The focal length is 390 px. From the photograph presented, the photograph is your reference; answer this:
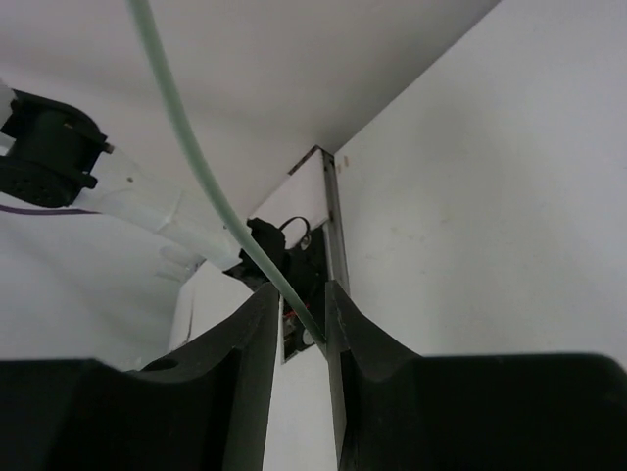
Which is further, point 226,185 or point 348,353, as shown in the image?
point 226,185

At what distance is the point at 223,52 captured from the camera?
2.095 ft

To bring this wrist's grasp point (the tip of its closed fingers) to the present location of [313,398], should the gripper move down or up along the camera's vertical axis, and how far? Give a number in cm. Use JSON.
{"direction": "down", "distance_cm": 18.2}

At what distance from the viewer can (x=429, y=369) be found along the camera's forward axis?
1.32 inches

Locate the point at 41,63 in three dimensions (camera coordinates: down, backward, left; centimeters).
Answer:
(-28.4, -62.2, 44.5)

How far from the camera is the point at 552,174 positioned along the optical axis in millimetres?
362

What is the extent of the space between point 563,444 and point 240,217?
0.916m

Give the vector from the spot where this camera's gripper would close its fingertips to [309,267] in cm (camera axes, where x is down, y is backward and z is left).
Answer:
(2.4, -42.9, 0.4)

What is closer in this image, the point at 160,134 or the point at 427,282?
the point at 427,282

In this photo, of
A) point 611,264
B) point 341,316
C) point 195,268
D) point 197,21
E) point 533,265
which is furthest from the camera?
point 195,268

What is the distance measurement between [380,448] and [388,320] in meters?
0.407

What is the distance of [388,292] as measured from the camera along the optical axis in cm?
46.9

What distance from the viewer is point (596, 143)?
0.341 meters

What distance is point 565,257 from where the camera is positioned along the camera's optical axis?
1.059 ft

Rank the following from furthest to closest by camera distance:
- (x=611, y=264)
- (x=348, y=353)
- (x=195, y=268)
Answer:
(x=195, y=268)
(x=611, y=264)
(x=348, y=353)

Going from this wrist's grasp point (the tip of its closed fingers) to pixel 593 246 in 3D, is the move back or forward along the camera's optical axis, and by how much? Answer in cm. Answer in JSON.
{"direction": "forward", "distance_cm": 16.1}

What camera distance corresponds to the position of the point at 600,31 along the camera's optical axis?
384mm

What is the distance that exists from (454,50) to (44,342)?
4.569ft

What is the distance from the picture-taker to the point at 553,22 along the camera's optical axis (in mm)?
436

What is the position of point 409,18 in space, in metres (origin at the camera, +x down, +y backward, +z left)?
(-0.356, -0.622, -0.151)

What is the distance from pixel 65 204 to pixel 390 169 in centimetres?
40.8

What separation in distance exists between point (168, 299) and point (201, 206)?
81.8 cm

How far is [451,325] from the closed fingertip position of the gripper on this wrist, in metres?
0.280

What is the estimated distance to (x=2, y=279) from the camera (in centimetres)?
102.4

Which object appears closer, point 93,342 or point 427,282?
point 427,282

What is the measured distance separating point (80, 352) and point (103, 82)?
3.269 feet

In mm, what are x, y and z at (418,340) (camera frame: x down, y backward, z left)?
(107, -406, -109)
